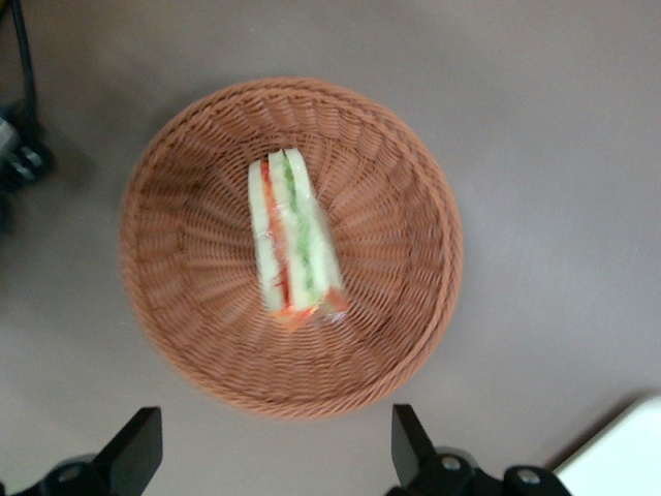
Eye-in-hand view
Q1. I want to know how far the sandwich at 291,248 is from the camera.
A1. 28.6 cm

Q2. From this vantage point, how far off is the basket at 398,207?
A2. 36.8 cm

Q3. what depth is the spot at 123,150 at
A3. 38.6 cm

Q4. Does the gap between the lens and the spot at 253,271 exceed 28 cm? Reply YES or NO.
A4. YES

